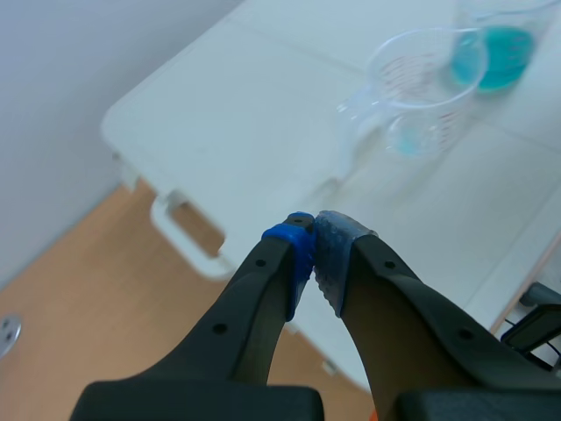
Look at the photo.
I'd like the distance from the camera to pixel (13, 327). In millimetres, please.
615 millimetres
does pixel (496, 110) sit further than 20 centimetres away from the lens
yes
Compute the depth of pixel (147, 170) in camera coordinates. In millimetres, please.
413 millimetres
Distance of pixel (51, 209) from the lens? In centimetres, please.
68 centimetres
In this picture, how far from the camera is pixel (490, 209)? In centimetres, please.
29 centimetres
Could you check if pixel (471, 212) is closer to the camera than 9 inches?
no
